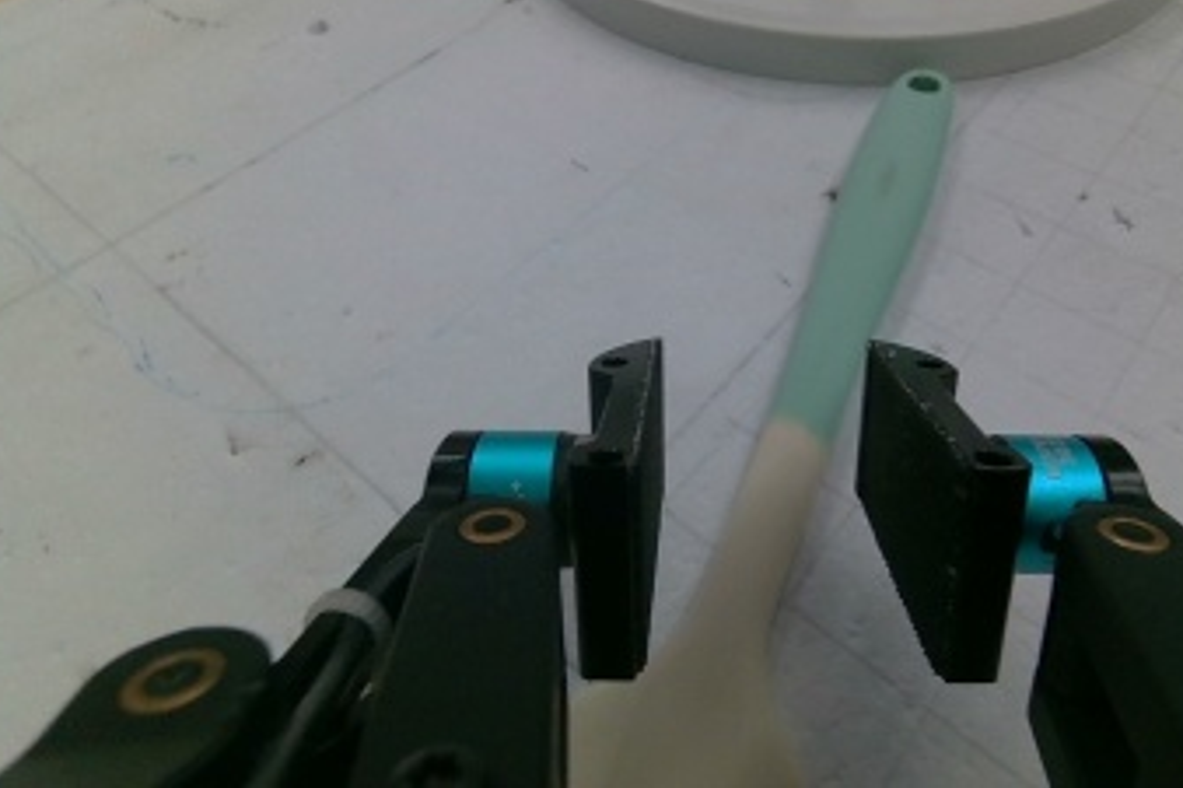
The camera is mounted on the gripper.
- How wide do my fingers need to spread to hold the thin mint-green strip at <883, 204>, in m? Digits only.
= 0.015
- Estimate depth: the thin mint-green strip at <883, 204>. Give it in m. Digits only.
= 0.151
